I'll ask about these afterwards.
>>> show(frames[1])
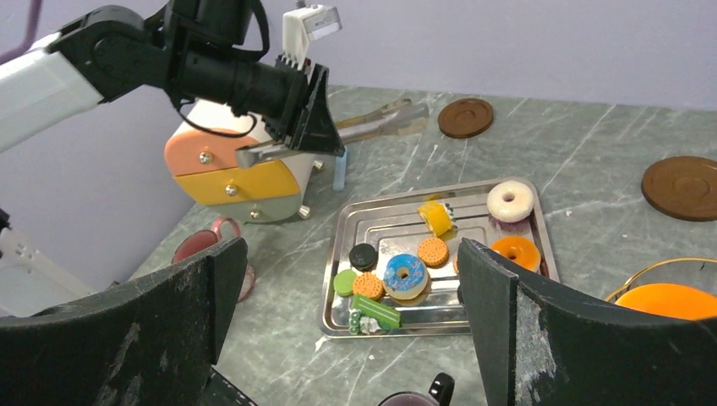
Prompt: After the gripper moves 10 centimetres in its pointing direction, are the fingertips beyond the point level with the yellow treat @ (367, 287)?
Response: No

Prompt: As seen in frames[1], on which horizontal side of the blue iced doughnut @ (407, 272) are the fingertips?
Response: Left

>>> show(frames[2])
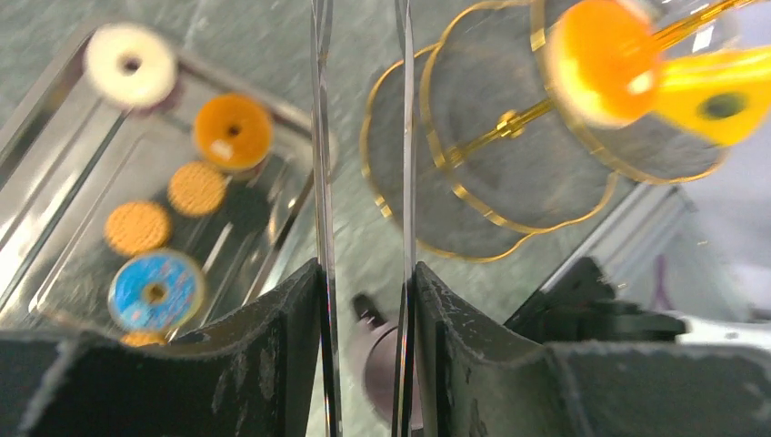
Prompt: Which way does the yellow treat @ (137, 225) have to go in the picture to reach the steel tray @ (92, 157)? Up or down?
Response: Up

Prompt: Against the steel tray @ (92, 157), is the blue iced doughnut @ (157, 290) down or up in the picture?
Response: Down

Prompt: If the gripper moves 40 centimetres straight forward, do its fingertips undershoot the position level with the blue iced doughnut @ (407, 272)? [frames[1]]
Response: No

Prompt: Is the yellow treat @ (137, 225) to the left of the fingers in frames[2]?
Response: Yes

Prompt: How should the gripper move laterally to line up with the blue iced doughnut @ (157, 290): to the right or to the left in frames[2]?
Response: Left

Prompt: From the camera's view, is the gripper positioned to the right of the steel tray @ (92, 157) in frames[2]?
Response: Yes

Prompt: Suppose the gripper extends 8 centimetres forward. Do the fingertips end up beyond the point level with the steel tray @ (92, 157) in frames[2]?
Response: No

